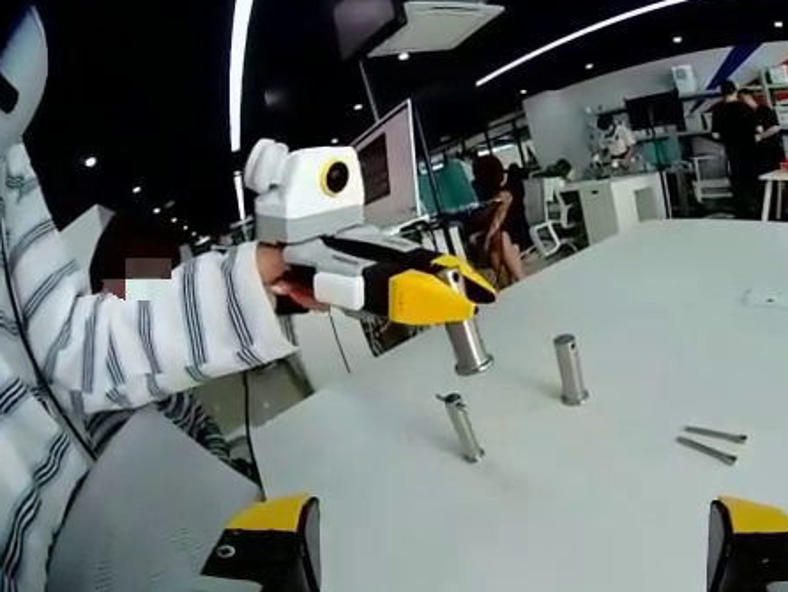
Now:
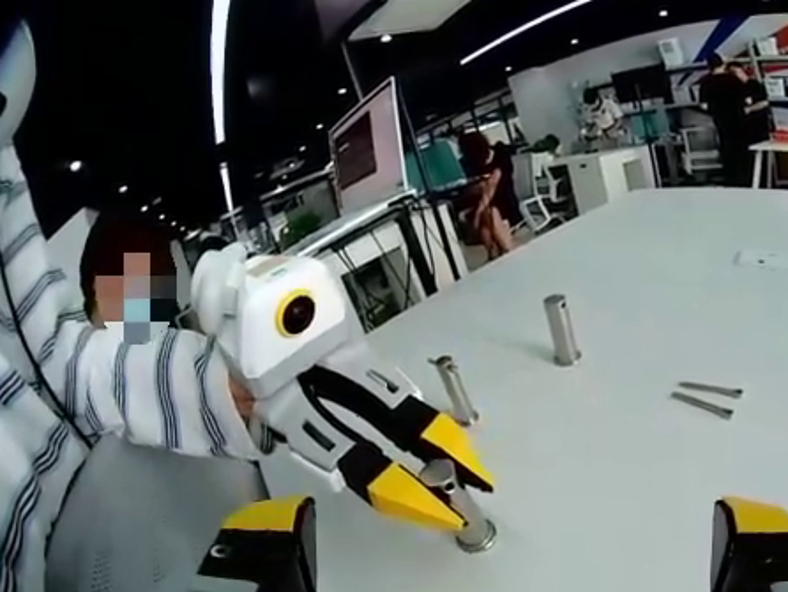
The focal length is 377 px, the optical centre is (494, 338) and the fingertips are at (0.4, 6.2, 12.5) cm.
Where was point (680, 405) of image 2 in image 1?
[684, 450]
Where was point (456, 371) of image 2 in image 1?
[464, 410]
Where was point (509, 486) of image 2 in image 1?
[514, 522]
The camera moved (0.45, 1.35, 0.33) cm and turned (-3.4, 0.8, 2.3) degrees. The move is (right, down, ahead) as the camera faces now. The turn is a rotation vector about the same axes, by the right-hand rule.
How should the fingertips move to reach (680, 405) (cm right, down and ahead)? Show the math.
Match in image 1: (684, 450)
Lens distortion: too large to triangulate
Depth by eye ≈ 25.2 cm
Right of the camera ≈ 13.7 cm
Down from the camera ≈ 5.0 cm
From the fingertips = (right, down, depth) − fingertips = (13.7, 5.0, 25.2) − (0.4, 6.2, 12.5) = (13.3, -1.2, 12.7) cm
Is that point where the fingertips would close? no
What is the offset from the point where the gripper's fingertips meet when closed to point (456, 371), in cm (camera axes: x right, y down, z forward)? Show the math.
Match in image 1: (464, 410)
Lens distortion: too large to triangulate
Depth by eye ≈ 28.5 cm
Right of the camera = (x − centre x) × depth / focal length = (456 − 494) × 28.5 / 377 = -2.9 cm
Down from the camera = (y − centre y) × depth / focal length = (371 − 338) × 28.5 / 377 = 2.5 cm
From the fingertips = (right, down, depth) − fingertips = (-2.9, 2.5, 28.5) − (0.4, 6.2, 12.5) = (-3.3, -3.7, 16.0) cm
Is that point where the fingertips would close? no
